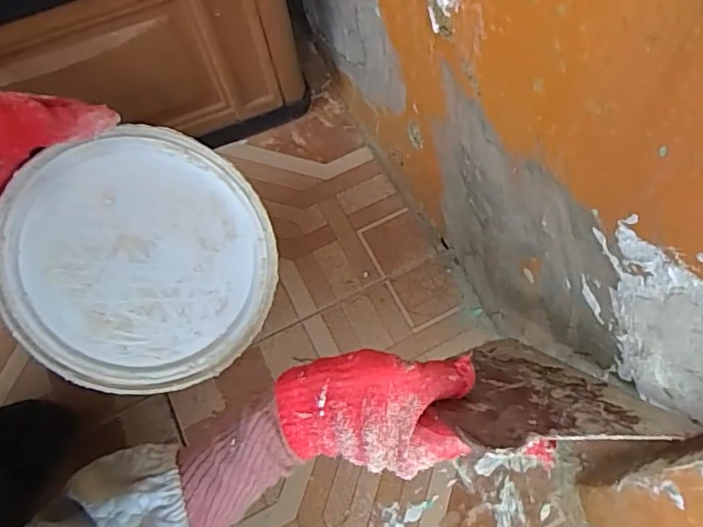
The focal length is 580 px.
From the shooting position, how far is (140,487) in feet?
1.13

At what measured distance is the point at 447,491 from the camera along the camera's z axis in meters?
0.50

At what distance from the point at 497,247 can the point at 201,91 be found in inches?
13.40

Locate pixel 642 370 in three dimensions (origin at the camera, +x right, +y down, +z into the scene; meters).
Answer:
(0.165, 0.061, 0.318)

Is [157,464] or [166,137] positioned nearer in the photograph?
[157,464]

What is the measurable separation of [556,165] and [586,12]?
9.4 cm

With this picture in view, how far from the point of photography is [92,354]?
37.8cm

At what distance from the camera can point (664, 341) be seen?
28.9 centimetres

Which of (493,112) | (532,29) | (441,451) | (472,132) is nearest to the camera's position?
(532,29)

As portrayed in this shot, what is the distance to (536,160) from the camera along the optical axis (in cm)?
33.8

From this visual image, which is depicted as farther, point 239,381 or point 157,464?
point 239,381

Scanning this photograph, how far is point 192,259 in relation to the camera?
41.8 centimetres

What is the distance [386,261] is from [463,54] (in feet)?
0.89

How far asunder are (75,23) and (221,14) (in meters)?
0.12

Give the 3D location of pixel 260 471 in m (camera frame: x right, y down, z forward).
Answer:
(-0.055, 0.125, 0.350)

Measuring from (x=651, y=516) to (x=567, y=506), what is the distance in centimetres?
15.7

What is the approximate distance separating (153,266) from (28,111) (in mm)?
120

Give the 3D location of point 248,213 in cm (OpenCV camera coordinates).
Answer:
(-7.8, -3.8, 44.1)

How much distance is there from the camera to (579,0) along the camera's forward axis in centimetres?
24.5

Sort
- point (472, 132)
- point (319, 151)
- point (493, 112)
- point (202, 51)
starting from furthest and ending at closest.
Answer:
point (319, 151), point (202, 51), point (472, 132), point (493, 112)

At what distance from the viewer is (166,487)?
347 mm

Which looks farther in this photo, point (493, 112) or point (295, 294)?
point (295, 294)

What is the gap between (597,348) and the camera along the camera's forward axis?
368 millimetres
